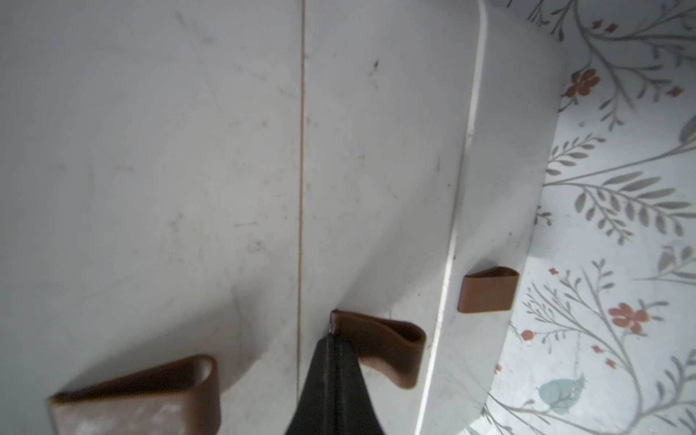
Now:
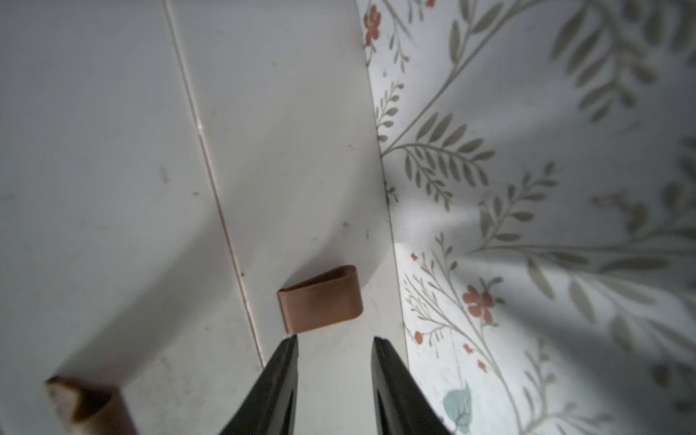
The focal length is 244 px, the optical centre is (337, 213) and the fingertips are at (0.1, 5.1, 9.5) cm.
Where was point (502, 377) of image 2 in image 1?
[634, 373]
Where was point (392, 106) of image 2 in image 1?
[580, 151]
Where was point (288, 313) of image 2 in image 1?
[464, 296]
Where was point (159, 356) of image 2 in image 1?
[388, 310]
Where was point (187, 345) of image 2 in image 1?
[405, 305]
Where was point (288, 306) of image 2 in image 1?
[467, 290]
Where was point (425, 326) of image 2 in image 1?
[543, 327]
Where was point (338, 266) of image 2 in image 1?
[496, 266]
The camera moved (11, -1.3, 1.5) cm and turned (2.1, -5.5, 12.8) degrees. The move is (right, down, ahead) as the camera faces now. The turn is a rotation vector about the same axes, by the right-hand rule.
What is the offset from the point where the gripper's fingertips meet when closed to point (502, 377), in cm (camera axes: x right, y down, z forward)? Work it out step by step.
In image 1: (634, 373)
Lens distortion: small
Without the rotation = (634, 373) rotated by (-2.1, 5.5, -12.8) degrees = (744, 325)
Shift in x = 744 - 502 = 242 px
Pixels from centre = 744 - 337 = 407 px
Depth = (focal length * move right - pixels from centre * move ahead) / shift = (244 * 11 - 407 * 1.5) / 242 = (2684 - 610.5) / 242 = 2073.5 / 242 = 8.6 cm
Right of the camera ~ 5.8 cm
Down from the camera ~ 5.4 cm
Offset = (right, down, depth) - fingertips = (5.8, 5.4, 8.6) - (0.1, 5.1, 9.5) = (5.7, 0.3, -0.9) cm
Between the fingers? no
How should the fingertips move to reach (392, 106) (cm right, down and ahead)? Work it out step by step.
In image 1: (580, 151)
Lens distortion: small
Without the rotation = (580, 151) rotated by (-2.1, 5.5, -12.8) degrees = (606, 95)
Shift in x = 606 - 392 = 214 px
Pixels from centre = 606 - 337 = 269 px
Depth = (focal length * move right - pixels from centre * move ahead) / shift = (244 * 11 - 269 * 1.5) / 214 = (2684 - 403.5) / 214 = 2280.5 / 214 = 10.7 cm
Right of the camera ~ 2.4 cm
Down from the camera ~ -4.4 cm
Offset = (right, down, depth) - fingertips = (2.4, -4.4, 10.7) - (0.1, 5.1, 9.5) = (2.3, -9.5, 1.2) cm
Between the fingers? no
